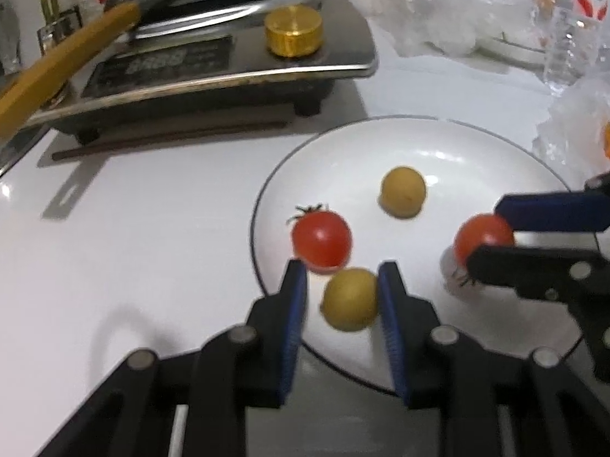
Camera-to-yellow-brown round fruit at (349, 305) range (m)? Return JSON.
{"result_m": 0.125}
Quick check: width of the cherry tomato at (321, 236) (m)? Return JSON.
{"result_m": 0.027}
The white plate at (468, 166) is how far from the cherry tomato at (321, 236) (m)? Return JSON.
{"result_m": 0.115}
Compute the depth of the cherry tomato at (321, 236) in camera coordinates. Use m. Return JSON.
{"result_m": 0.147}
